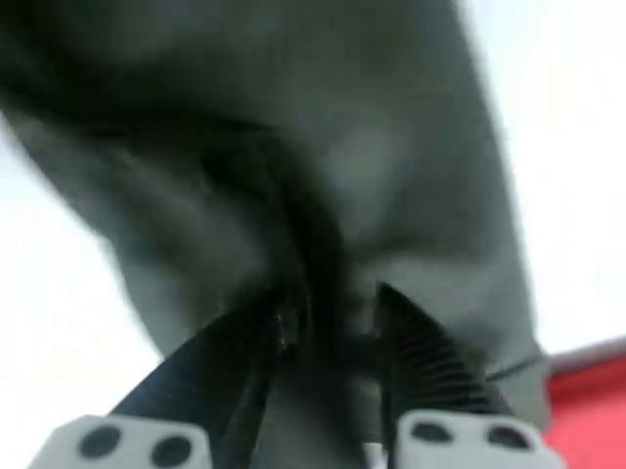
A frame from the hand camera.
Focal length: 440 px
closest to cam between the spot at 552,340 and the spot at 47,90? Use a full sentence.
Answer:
Between the spot at 552,340 and the spot at 47,90, the one more in the foreground is the spot at 47,90.
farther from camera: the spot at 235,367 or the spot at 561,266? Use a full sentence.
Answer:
Checking the spot at 235,367 against the spot at 561,266, the farther from the camera turns out to be the spot at 561,266.
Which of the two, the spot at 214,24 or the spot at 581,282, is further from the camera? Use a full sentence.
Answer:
Between the spot at 214,24 and the spot at 581,282, the object deeper in the scene is the spot at 581,282.
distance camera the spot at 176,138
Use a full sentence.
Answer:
The spot at 176,138 is at a depth of 13.0 centimeters.
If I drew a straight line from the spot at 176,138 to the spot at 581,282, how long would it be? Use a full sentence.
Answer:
The segment joining the spot at 176,138 and the spot at 581,282 has a length of 13.7 centimeters.
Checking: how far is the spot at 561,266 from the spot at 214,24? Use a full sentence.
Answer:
Measured point to point, the spot at 561,266 and the spot at 214,24 are 12.7 centimeters apart.
